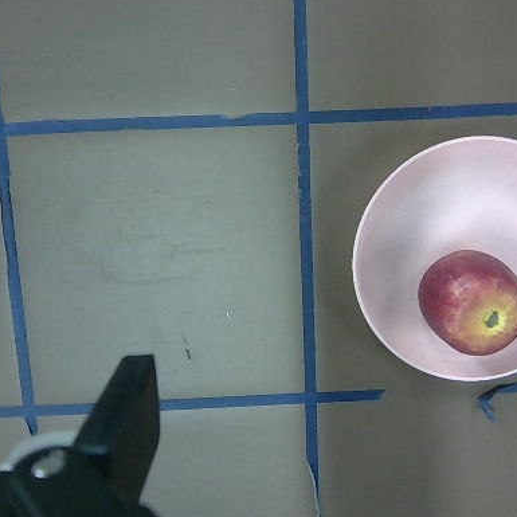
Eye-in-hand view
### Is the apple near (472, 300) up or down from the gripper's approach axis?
For pointing at the apple near (472, 300), the required vertical shift in gripper coordinates is down.

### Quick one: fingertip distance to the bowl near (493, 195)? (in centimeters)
Roughly 38.2 cm.

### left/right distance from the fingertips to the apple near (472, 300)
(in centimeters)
Roughly 10.6 cm to the right for the apple near (472, 300).

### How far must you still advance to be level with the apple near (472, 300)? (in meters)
Around 0.283 m forward.

